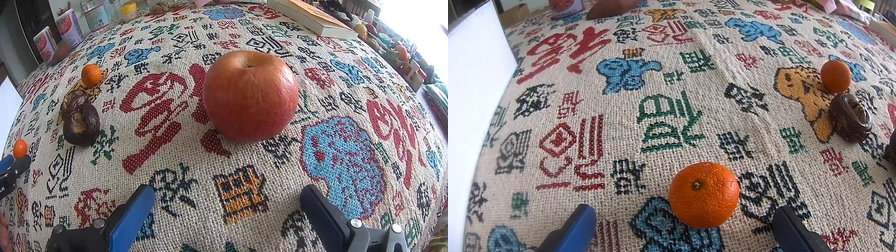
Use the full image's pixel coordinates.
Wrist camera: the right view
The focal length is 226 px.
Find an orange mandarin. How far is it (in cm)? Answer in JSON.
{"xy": [704, 195], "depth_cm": 9.6}
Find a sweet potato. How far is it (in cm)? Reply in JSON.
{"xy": [616, 5], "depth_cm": 26.8}
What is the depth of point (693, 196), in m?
0.10
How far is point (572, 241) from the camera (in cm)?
8.2
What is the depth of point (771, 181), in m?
0.12
